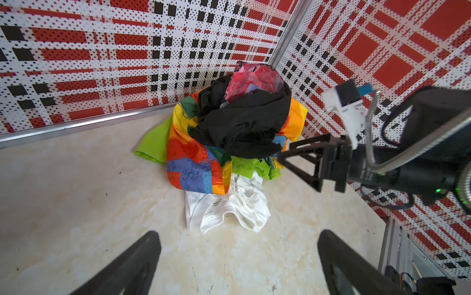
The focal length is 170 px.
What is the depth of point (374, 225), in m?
0.566
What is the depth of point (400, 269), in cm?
49.0
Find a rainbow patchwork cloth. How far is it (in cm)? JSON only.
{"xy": [198, 164], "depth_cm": 36.2}
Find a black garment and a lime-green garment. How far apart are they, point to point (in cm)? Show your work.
Black garment: at (241, 127), depth ≈ 35.8 cm
Lime-green garment: at (151, 150), depth ≈ 39.5 cm
Offset across the image ≈ 22.0 cm
Depth offset = 39.5 − 35.8 = 3.7 cm
Straight-line distance = √(offset across the image² + depth offset²) = √(22.0² + 3.7²) = 22.3 cm
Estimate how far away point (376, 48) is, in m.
0.515
